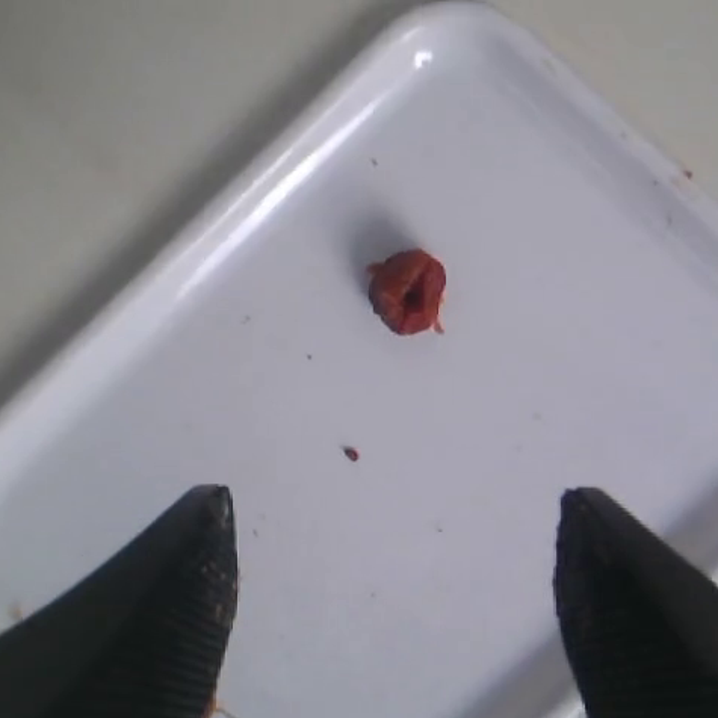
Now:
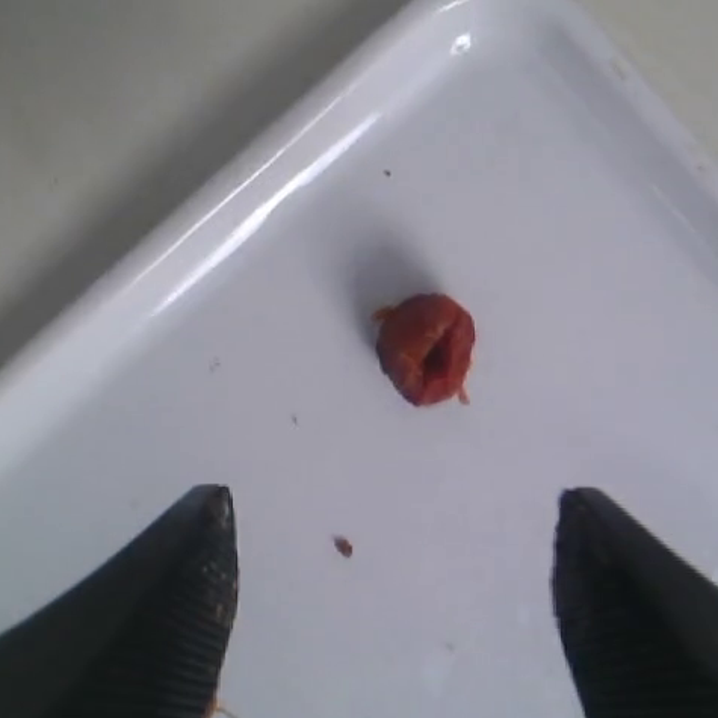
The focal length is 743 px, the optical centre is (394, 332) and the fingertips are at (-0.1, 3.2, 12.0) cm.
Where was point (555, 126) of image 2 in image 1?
[505, 116]
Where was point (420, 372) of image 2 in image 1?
[401, 307]
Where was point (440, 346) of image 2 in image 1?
[416, 287]
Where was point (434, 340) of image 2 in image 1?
[410, 282]
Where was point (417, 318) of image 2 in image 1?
[399, 268]
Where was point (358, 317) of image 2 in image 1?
[354, 272]
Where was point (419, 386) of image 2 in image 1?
[400, 318]
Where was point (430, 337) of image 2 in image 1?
[406, 280]
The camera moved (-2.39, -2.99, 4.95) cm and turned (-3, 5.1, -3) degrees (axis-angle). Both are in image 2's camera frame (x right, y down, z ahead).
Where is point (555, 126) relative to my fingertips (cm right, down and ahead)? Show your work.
Same point in image 1: (505, 116)
Lens distortion: small
With the camera's turn undone = (505, 116) rotated by (3, -5.1, 3) degrees = (452, 80)
Disparity in x = 452 − 555 = -103 px
Pixels from centre = 452 − 394 = 58 px
Depth = (focal length × move right − pixels from centre × move ahead) ÷ disparity = (743 × (-2.39) − 58 × 4.95) ÷ (-103) = (-1775.77 − 287.1) ÷ (-103) = -2062.87 ÷ (-103) = 20.0 cm
Right of the camera = (x − centre x) × depth ÷ focal length = (555 − 394) × 20.0 ÷ 743 = 4.3 cm
Down from the camera = (y − centre y) × depth ÷ focal length = (126 − 332) × 20.0 ÷ 743 = -5.5 cm
Offset = (right, down, depth) − fingertips = (4.3, -5.5, 20.0) − (-0.1, 3.2, 12.0) = (4.4, -8.7, 8.0) cm
If I closed now, would that point be between the fingertips? no
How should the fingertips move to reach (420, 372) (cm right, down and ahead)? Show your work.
Same point in image 1: (401, 307)
Lens distortion: small
With the camera's turn undone = (401, 307) rotated by (3, -5.1, 3) degrees = (337, 266)
Disparity in y = 266 − 372 = -106 px
Pixels from centre = 266 − 332 = -66 px
Depth = (focal length × move down − pixels from centre × move ahead) ÷ disparity = (743 × (-2.99) − (-66) × 4.95) ÷ (-106) = (-2221.57 − (-326.7)) ÷ (-106) = -1894.87 ÷ (-106) = 17.9 cm
Right of the camera = (x − centre x) × depth ÷ focal length = (420 − 394) × 17.9 ÷ 743 = 0.6 cm
Down from the camera = (y − centre y) × depth ÷ focal length = (372 − 332) × 17.9 ÷ 743 = 1.0 cm
Offset = (right, down, depth) − fingertips = (0.6, 1.0, 17.9) − (-0.1, 3.2, 12.0) = (0.7, -2.2, 5.9) cm
If I closed now, would that point be between the fingertips? no
